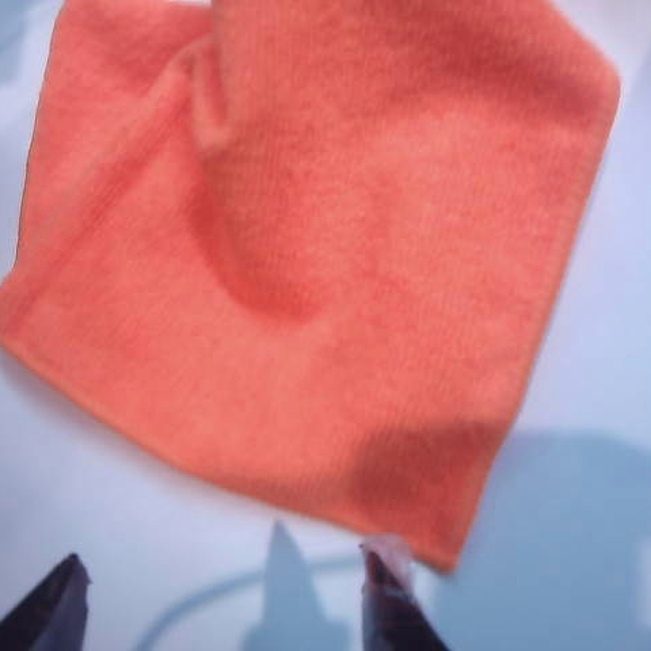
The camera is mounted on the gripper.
The in-plane displacement between the gripper axis and the cloth at (x=319, y=244) amounts to 1.6 cm to the right and 0.9 cm up.
The fingertips would draw level with the cloth at (x=319, y=244) after a forward move of 9.9 cm.
